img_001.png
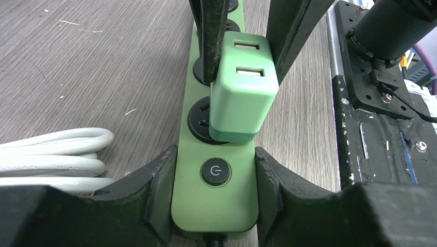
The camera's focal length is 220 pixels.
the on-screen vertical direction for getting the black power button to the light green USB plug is up
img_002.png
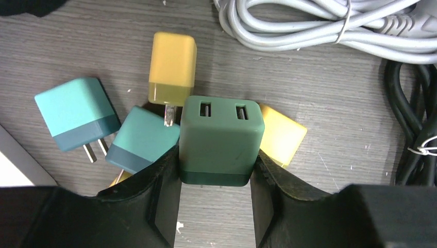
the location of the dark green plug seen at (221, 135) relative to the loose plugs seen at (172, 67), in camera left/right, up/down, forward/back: 3.0 cm right, 4.0 cm down and 3.6 cm back
